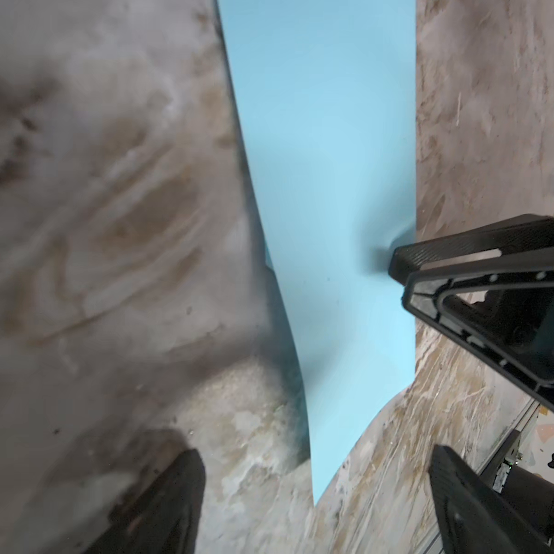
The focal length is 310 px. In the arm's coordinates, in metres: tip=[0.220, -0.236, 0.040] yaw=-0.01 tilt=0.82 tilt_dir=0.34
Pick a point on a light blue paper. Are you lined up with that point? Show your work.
Light blue paper: at (322, 58)
Spot straight below the gripper: (256, 426)
Offset right in the image ≈ 0.030 m
Offset up in the image ≈ 0.120 m
Image right, in the arm's axes = (cos(yaw), sin(yaw)) = (cos(-0.01), sin(-0.01)) = (1.000, -0.010)
Image up, in the arm's axes = (-sin(yaw), cos(yaw)) = (0.010, 1.000)
Move = offset right · image right + offset up · image up = 0.030 · (1.000, -0.010) + 0.120 · (0.010, 1.000) = (0.031, 0.120) m
Goal = tip + move = (0.220, -0.236) + (0.031, 0.120) = (0.251, -0.116) m
Length of the move = √(0.031² + 0.120²) = 0.124 m
Lined up (within 0.02 m)? 0.124 ≥ 0.02, so no
